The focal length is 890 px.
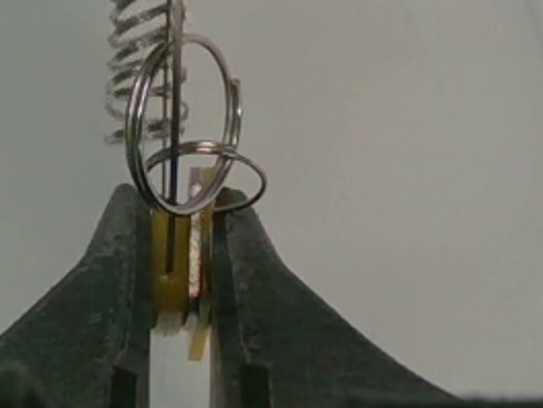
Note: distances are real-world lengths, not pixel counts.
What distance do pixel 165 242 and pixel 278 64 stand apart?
39.2 cm

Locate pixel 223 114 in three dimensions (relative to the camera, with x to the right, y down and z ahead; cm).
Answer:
(-2.6, -4.7, 45.9)

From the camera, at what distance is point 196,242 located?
11.8 cm

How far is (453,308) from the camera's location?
547 millimetres

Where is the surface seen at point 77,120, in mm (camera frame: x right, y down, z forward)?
(-89, -38, 397)

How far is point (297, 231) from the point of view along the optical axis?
1.558 ft

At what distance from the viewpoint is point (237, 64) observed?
18.79 inches

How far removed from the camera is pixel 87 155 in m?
0.40

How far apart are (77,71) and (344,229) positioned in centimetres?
17.9

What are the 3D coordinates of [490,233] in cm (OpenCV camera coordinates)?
(14.1, 1.8, 59.4)

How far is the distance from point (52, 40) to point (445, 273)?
28.1cm

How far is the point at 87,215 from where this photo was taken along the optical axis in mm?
388

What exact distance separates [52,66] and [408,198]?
0.801 feet

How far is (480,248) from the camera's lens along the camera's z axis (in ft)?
1.91

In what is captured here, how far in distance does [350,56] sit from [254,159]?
119 millimetres

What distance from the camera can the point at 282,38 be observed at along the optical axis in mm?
507

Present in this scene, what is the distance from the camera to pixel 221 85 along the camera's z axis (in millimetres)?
464
